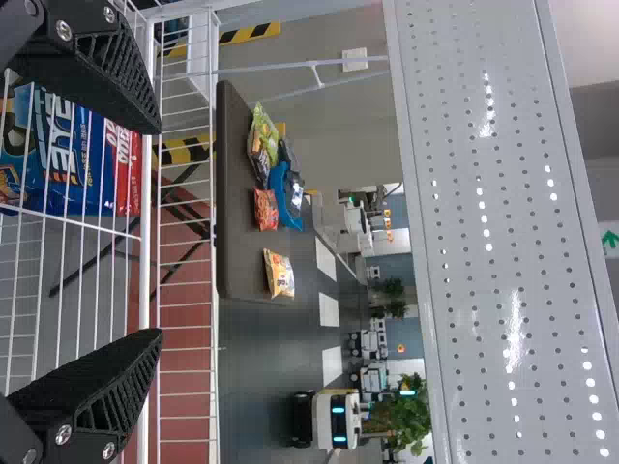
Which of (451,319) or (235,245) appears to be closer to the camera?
(451,319)

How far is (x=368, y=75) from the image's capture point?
166.9cm

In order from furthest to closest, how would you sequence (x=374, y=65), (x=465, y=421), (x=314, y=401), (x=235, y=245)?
(x=314, y=401) > (x=374, y=65) > (x=235, y=245) > (x=465, y=421)

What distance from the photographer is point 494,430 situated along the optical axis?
0.364 m

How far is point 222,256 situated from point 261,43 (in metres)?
1.369

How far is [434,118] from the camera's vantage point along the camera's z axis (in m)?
0.455

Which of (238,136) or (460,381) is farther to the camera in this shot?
(238,136)

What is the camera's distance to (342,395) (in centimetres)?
388.6

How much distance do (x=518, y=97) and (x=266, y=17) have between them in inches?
77.16

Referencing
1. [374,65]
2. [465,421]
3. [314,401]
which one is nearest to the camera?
[465,421]

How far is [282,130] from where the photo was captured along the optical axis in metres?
1.815

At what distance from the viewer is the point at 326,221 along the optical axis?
653.6 centimetres

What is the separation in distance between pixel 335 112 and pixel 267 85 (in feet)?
1.322

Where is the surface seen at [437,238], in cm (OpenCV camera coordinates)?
(13.7, 0.9, 42.3)

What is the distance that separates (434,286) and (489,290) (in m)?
0.056

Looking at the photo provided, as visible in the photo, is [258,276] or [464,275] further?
[258,276]

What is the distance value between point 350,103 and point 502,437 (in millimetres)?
1644

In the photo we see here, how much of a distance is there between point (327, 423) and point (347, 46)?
349.9 cm

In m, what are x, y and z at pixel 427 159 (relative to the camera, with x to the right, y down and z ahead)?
(0.132, -0.082, 0.446)

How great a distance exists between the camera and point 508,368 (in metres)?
0.374

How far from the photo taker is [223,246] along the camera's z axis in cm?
119.5

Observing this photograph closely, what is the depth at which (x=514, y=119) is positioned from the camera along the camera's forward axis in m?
0.443

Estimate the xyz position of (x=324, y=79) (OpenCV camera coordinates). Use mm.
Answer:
(52, -732, 1849)
